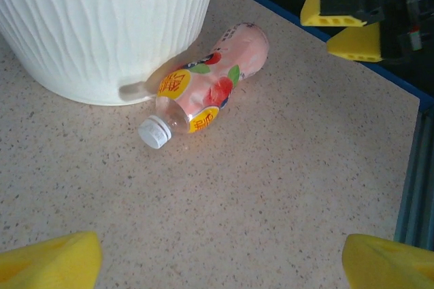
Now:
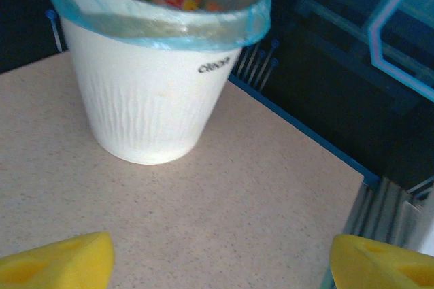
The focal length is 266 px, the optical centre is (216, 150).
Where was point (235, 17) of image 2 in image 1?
out of view
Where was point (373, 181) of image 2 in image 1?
[429, 104]
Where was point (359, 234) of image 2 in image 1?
[424, 176]
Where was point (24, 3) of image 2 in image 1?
out of view
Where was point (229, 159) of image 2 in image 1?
[239, 89]
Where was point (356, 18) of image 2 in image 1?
out of view
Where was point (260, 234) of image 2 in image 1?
[298, 191]
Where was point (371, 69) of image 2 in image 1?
out of view
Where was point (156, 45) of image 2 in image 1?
out of view
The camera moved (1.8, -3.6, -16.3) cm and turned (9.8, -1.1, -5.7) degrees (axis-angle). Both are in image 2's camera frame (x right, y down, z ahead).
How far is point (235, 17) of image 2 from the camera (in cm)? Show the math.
Match in image 1: out of view, so can't triangulate
Depth ≈ 27.6 cm
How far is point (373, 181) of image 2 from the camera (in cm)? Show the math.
Match in image 1: (429, 104)
Lens distortion: small
Without the rotation = (429, 104) rotated by (-9.8, 1.1, 5.7) degrees = (437, 171)
Disparity in x = 437 - 373 = 64 px
Pixels from centre = 437 - 216 = 221 px
Depth = (focal length * move right - pixels from centre * move ahead) / disparity = (266 * 1.8 - 221 * (-16.3)) / 64 = (478.8 - (-3602.3)) / 64 = 4081.1 / 64 = 63.8 cm
